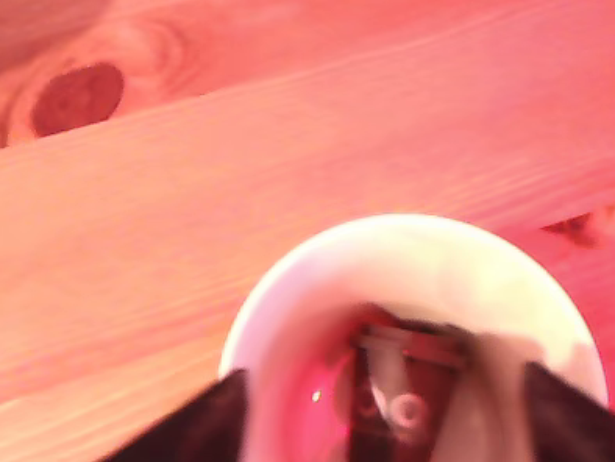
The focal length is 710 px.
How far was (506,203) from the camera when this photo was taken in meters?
0.249

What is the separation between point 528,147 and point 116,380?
0.541 feet

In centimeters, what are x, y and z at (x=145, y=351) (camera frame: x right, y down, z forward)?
(-5.2, 4.0, 23.5)

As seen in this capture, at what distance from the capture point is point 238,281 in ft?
0.799

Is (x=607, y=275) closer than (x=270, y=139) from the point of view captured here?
Yes

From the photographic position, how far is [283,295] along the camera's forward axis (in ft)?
0.537

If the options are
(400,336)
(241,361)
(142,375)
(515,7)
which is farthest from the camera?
(515,7)

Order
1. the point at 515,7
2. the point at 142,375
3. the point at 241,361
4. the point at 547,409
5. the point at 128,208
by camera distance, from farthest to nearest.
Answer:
the point at 515,7, the point at 128,208, the point at 142,375, the point at 241,361, the point at 547,409

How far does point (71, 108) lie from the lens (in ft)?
0.901

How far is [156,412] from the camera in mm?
228

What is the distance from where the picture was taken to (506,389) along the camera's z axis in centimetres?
18.7

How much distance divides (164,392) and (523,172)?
0.146m

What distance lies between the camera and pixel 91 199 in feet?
0.849

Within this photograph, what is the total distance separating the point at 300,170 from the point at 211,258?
0.045 metres

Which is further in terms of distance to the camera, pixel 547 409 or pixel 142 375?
pixel 142 375

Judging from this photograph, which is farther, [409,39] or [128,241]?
[409,39]

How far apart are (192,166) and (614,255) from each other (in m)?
0.152

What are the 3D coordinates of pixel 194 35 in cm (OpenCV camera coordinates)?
(-4.5, -7.8, 28.6)

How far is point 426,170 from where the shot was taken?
10.09 inches

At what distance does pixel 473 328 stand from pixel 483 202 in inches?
2.89

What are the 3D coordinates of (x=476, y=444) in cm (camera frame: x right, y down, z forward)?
(4.9, 6.2, 20.5)

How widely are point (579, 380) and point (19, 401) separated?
17.1 centimetres

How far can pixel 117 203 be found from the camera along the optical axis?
258 millimetres
